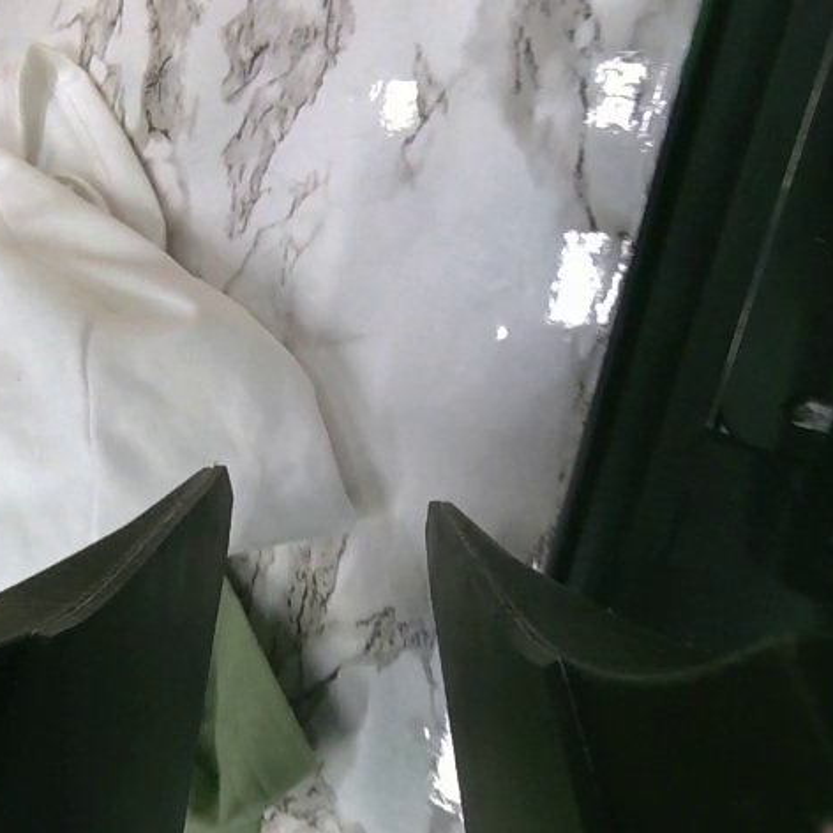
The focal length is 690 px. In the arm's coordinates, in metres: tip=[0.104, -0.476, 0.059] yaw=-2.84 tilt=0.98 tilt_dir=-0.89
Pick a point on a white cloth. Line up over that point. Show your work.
White cloth: at (22, 378)
Where the gripper would land: (400, 502)
Gap right in the picture: about -0.086 m
Gap up in the picture: about 0.034 m
Picture right, in the arm's axes = (cos(yaw), sin(yaw)) = (cos(-2.84), sin(-2.84)) = (-0.955, -0.297)
Picture up, in the arm's axes = (-sin(yaw), cos(yaw)) = (0.297, -0.955)
Move = gap right * picture right + gap up * picture up = -0.086 * (-0.955, -0.297) + 0.034 * (0.297, -0.955) = (0.092, -0.007) m
Target = tip + move = (0.104, -0.476) + (0.092, -0.007) = (0.196, -0.483) m
Distance to move = sqrt(0.092^2 + (-0.007)^2) = 0.092 m
Lined up to begin with (within 0.02 m)? 0.092 >= 0.02, so no
